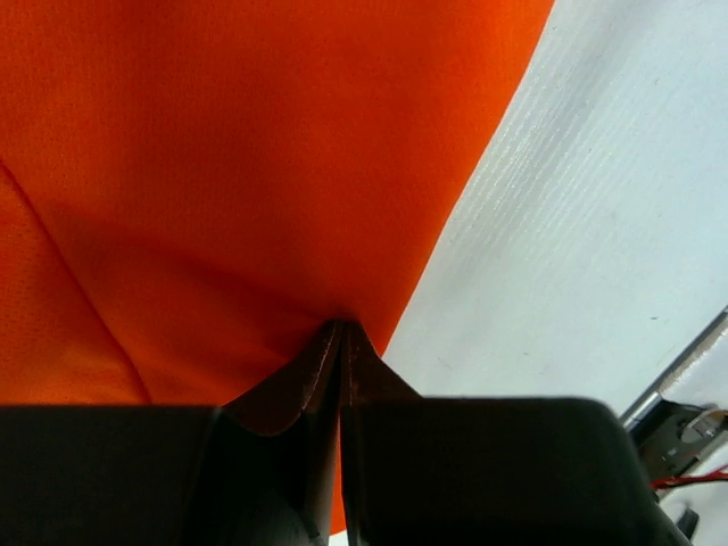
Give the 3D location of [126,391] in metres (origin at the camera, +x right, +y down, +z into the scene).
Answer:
(-0.076, 0.036, 0.144)

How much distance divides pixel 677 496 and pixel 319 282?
0.372 meters

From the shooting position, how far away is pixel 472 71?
0.111 metres

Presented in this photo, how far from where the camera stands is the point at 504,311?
0.171 metres

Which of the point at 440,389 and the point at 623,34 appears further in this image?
the point at 440,389

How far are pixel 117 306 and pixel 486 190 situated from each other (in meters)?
0.115

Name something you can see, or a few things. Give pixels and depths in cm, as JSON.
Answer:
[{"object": "orange cloth", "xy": [229, 171], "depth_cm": 11.2}]

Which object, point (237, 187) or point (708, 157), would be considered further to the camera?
point (708, 157)

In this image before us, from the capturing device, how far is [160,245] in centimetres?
11.8

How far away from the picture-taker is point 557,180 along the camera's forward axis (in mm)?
144

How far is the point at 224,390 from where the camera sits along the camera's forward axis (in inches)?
5.88

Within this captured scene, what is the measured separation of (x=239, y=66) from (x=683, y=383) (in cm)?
26.7

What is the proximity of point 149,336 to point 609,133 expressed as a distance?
6.11 inches

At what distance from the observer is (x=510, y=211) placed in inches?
5.72

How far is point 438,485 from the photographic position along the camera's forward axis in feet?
0.104

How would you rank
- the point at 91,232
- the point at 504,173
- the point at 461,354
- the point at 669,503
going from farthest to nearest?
the point at 669,503 > the point at 461,354 > the point at 504,173 > the point at 91,232

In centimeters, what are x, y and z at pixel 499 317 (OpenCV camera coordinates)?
(5.5, 1.5, 17.3)

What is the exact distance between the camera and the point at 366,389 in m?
0.088
